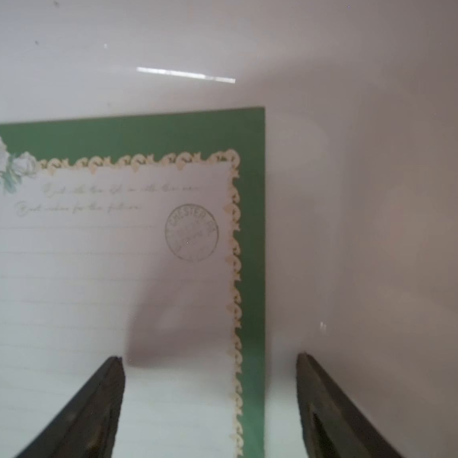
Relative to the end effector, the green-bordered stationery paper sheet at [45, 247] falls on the left.
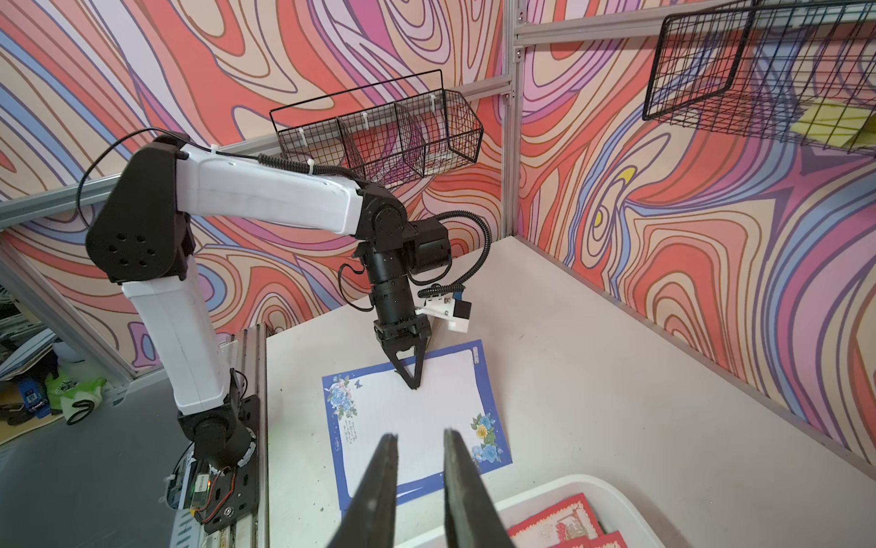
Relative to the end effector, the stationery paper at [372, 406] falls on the left.
